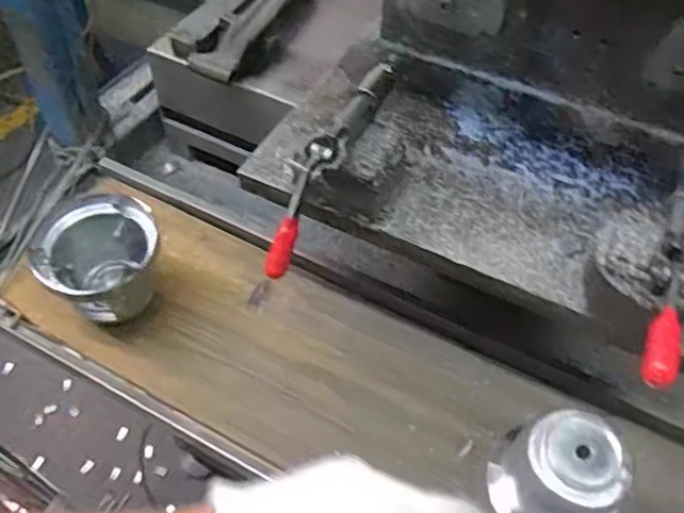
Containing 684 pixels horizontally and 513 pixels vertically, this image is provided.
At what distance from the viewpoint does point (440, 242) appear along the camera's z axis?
0.44 metres

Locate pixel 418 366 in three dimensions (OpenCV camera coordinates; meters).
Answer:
(0.060, 0.087, 0.525)

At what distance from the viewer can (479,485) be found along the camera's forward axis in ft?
1.53

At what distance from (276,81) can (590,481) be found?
436mm

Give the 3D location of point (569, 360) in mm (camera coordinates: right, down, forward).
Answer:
(213, 97, 618)

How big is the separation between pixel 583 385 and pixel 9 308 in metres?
0.46

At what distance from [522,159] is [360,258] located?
0.23 metres

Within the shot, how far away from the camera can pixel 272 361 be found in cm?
53.7

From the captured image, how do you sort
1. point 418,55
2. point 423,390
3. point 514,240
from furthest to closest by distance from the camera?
point 418,55, point 423,390, point 514,240

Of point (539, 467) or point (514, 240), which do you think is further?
point (514, 240)

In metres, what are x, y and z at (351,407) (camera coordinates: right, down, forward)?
(0.007, 0.118, 0.516)

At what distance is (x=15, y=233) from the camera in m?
0.58

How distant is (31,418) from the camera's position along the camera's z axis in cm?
128.4

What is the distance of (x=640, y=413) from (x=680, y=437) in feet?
0.10

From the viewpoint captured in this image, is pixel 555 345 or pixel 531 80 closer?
pixel 531 80

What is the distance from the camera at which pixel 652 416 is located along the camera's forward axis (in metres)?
0.48

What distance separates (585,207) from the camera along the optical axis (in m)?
0.46

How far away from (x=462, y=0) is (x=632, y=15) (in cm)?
12.4

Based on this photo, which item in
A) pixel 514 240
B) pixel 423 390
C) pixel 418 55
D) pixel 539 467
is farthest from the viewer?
pixel 418 55

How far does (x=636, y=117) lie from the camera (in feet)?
1.72

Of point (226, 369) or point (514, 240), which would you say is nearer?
point (514, 240)

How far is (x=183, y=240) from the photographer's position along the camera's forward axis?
58.9cm

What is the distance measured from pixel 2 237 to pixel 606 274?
1.609ft
